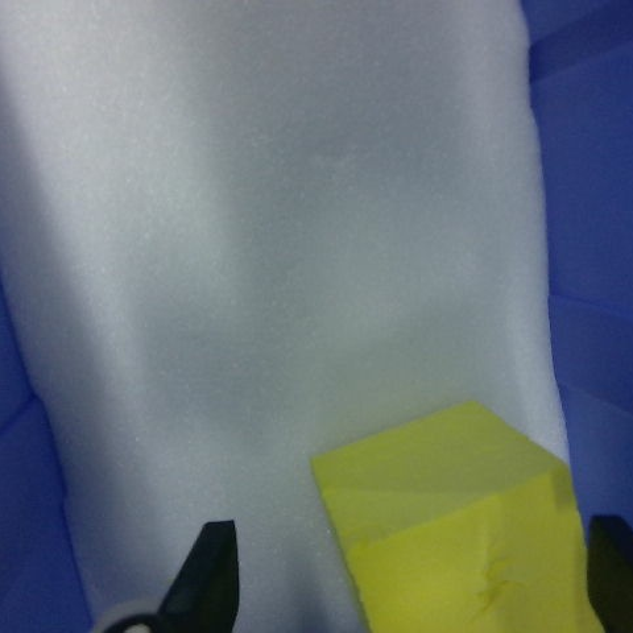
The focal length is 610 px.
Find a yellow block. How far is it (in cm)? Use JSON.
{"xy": [464, 526], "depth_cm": 15.5}
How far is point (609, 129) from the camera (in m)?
0.171
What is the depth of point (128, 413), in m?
0.192
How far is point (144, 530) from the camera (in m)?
0.198
